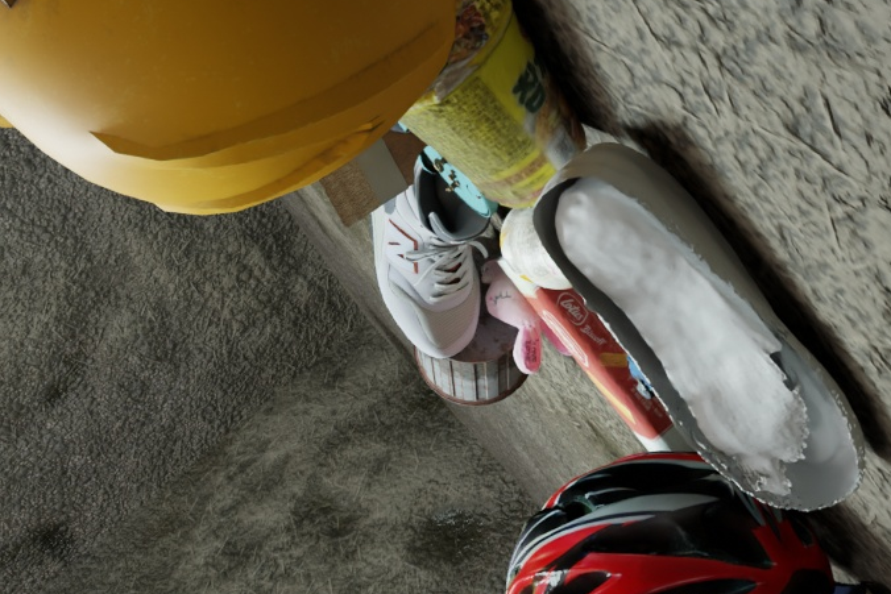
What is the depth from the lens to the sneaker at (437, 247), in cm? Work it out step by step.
Opposite edges: (434, 172), (418, 350)
Real size parallel to the image plane: about 15.1 cm
Size in pixels = sqrt((434 - 418)^2 + (350 - 172)^2) = 179 px
Focal length: about 1210 px
Depth = focal length * real size / size in pixels = 1210 * 15.1 / 179 = 102.1 cm
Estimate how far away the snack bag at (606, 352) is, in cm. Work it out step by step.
Opposite edges: (518, 274), (672, 451)
Real size parallel to the image plane: about 19.9 cm
Size in pixels = sqrt((672 - 518)^2 + (451 - 274)^2) = 235 px
Depth = focal length * real size / size in pixels = 1210 * 19.9 / 235 = 102.5 cm
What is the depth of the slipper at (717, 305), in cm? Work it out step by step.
Opposite edges: (570, 159), (835, 505)
Real size parallel to the image plane: about 24.0 cm
Size in pixels = sqrt((835 - 570)^2 + (505 - 159)^2) = 436 px
Depth = focal length * real size / size in pixels = 1210 * 24.0 / 436 = 66.6 cm
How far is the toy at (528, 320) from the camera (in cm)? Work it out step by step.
Opposite edges: (490, 260), (564, 355)
Real size parallel to the image plane: about 10.7 cm
Size in pixels = sqrt((564 - 490)^2 + (355 - 260)^2) = 120 px
Depth = focal length * real size / size in pixels = 1210 * 10.7 / 120 = 107.9 cm
